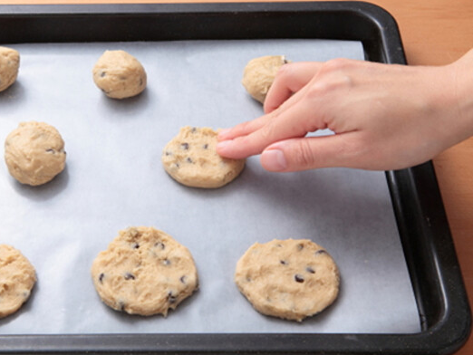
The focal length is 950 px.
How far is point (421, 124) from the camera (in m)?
0.559
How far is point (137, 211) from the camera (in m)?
0.622
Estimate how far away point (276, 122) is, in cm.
60.5
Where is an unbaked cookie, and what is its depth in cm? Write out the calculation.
Position in the image: (144, 272)
Opposite edges: (91, 272), (197, 273)
Apparent size = √((197 − 91)² + (273 − 272)²) = 106 px
Physical size ≈ 6.5 cm
Distance = focal length × physical size / apparent size = 950 × 6.5 / 106 = 58.3 cm
